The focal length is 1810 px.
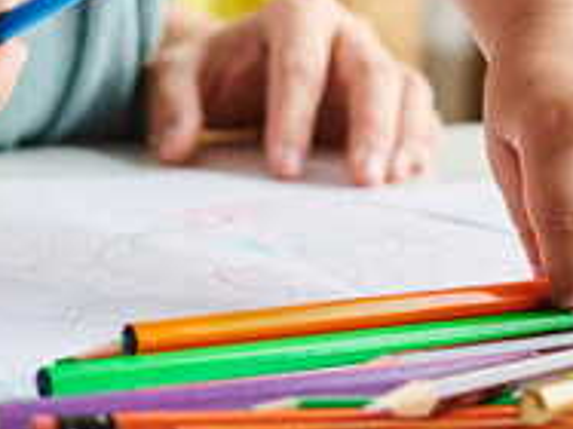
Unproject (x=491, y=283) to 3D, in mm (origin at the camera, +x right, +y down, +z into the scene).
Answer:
(73, 25, 656)

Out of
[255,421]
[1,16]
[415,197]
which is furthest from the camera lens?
[415,197]

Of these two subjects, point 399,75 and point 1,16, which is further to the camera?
point 399,75

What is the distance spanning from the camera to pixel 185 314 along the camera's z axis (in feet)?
1.98

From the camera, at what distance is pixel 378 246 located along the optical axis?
732 millimetres

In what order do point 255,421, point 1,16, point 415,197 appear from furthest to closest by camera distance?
point 415,197
point 1,16
point 255,421

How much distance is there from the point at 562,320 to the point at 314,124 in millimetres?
400

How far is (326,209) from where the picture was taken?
0.81 meters

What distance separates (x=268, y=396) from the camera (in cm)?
48

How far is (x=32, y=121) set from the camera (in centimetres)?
94

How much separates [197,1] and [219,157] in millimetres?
1043

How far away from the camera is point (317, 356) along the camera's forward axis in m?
0.51

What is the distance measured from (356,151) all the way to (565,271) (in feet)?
0.99

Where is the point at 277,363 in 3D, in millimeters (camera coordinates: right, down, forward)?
(-3, 41, 507)

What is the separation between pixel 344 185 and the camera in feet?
2.86

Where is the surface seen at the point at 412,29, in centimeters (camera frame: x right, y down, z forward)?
(18, -27, 262)

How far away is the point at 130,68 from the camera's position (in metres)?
0.99

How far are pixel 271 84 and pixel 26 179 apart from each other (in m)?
0.16

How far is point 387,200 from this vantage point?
0.83 m

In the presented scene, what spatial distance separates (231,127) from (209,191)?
168 mm

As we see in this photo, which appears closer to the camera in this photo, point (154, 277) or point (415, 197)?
point (154, 277)

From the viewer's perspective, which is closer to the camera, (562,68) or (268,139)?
(562,68)

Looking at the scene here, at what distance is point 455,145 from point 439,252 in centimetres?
29
